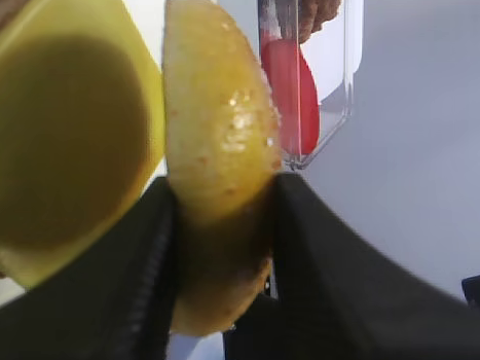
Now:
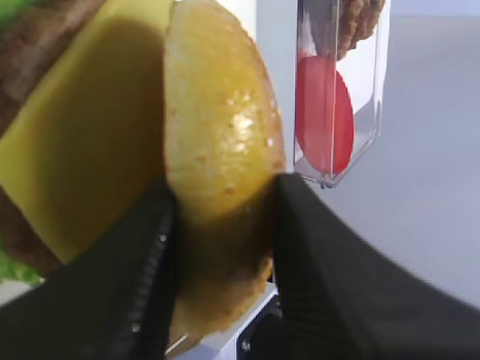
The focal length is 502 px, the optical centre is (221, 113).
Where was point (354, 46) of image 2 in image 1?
[318, 28]
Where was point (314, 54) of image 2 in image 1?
[279, 37]
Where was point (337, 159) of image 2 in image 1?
[305, 141]
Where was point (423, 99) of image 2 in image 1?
[408, 74]
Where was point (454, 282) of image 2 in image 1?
[445, 253]
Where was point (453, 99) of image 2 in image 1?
[437, 73]
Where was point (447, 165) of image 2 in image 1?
[433, 138]
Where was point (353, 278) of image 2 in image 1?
on the gripper
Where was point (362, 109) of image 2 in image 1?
[333, 90]
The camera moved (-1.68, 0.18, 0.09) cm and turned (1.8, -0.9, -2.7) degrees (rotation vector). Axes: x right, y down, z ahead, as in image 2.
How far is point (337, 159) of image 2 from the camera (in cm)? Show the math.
In image 1: (305, 141)
Lens distortion: small
Without the rotation = (305, 141) rotated by (-1.8, 0.9, 2.7) degrees = (312, 161)
Parallax in x = 312 - 337 = -25 px
Pixels from centre = 312 - 221 = 91 px
Depth = (focal length * move right - pixels from centre * move ahead) / parallax = (502 * (-1.68) - 91 * 0.09) / (-25) = (-843.36 - 8.19) / (-25) = -851.55 / (-25) = 34.1 cm
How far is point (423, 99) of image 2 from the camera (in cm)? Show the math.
In image 1: (408, 74)
Lens distortion: small
Without the rotation = (408, 74) rotated by (-1.8, 0.9, 2.7) degrees = (418, 99)
Parallax in x = 418 - 423 = -5 px, too small to triangulate
Estimated depth: about 158.1 cm
